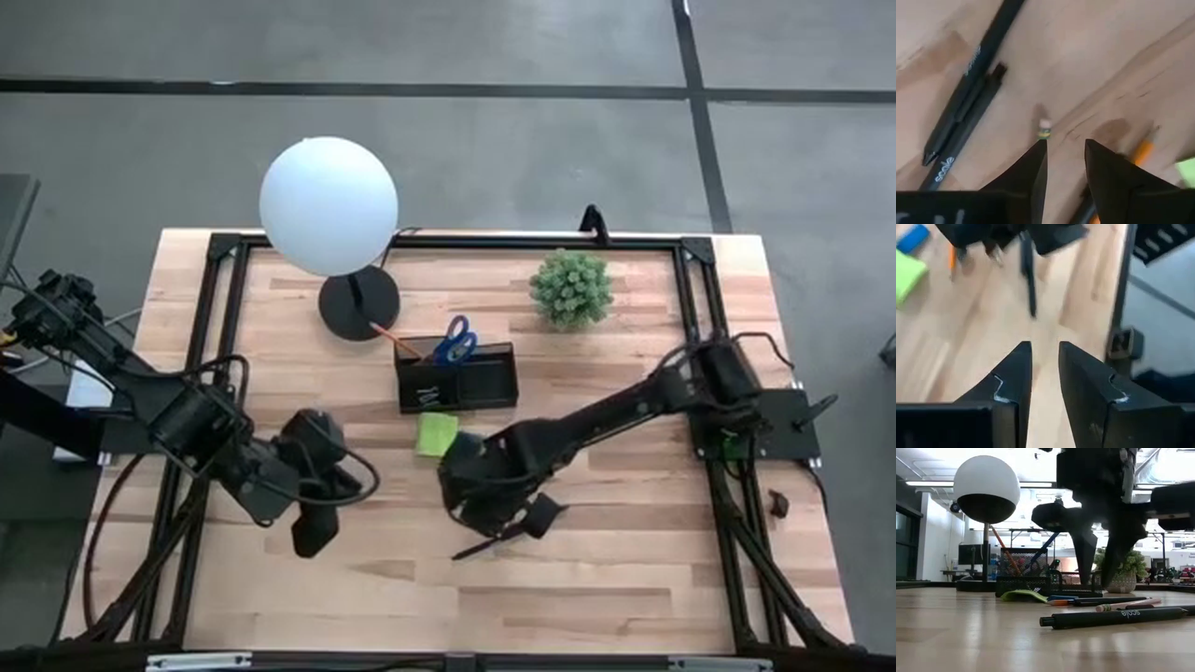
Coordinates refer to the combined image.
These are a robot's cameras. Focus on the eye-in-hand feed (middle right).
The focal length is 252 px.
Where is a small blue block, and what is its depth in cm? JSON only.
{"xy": [912, 237], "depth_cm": 33.6}
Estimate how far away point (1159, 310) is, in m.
1.711
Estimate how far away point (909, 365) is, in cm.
29.4
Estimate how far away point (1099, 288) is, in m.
0.446
